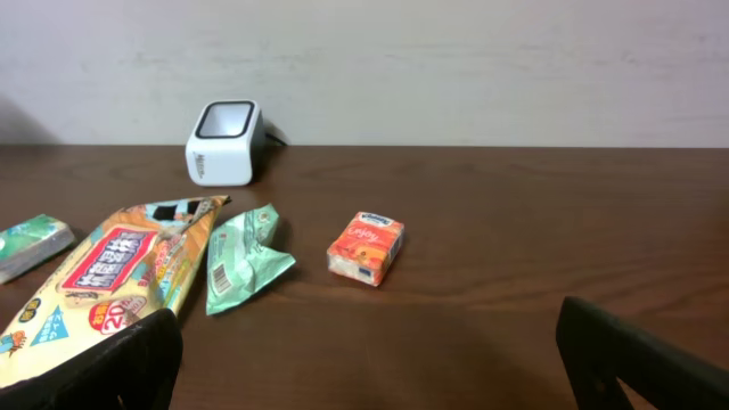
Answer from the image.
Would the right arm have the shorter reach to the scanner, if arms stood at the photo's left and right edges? No
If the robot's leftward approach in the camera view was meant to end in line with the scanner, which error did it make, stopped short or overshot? Stopped short
